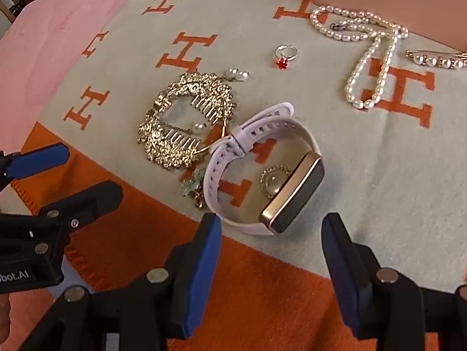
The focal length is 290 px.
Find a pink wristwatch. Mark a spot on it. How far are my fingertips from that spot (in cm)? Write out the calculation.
Where the fingertips would meet: pixel (273, 224), depth ≈ 12.9 cm
Pink wristwatch: pixel (271, 123), depth ≈ 16.5 cm
Ahead = object depth − fingertip depth = 16.5 − 12.9 = 3.6 cm
Right of the fingertips ≈ -0.1 cm
Down from the fingertips ≈ -4.9 cm
Distance = √(ahead² + right² + down²) = √(3.6² + (-0.1)² + (-4.9)²) = 6.1 cm
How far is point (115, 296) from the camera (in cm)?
6.6
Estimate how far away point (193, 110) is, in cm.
19.7
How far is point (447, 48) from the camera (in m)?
0.172
